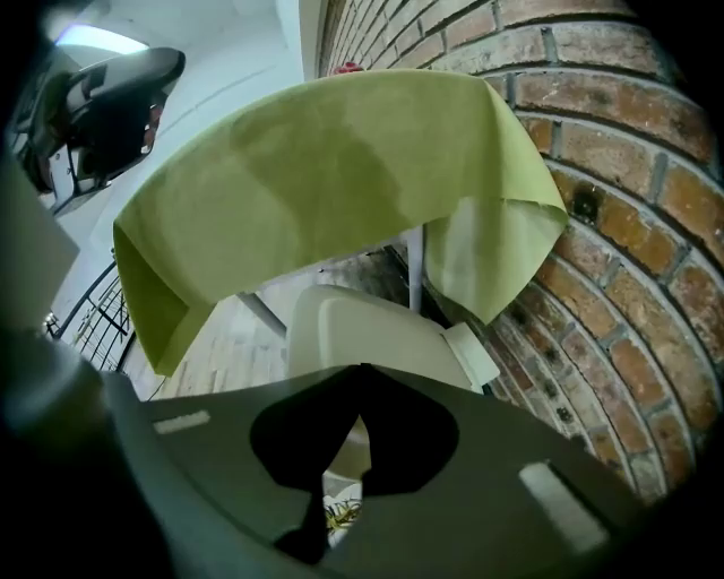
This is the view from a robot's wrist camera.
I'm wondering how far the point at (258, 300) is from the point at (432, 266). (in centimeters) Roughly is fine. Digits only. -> 35
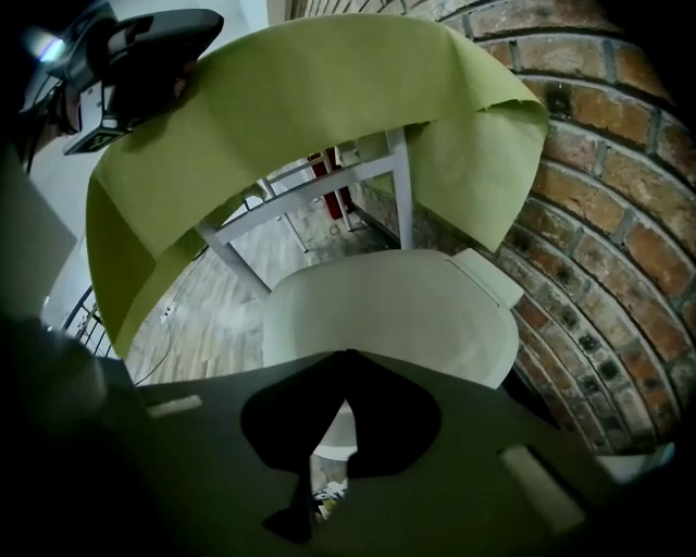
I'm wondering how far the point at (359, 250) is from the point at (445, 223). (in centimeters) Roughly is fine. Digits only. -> 59
